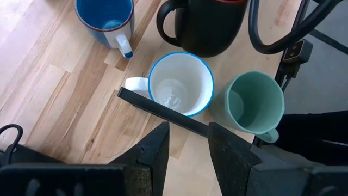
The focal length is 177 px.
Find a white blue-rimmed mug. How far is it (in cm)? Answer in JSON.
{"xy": [180, 84], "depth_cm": 32.3}
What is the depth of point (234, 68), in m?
0.40
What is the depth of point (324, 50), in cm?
143.1
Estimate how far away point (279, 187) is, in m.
0.05
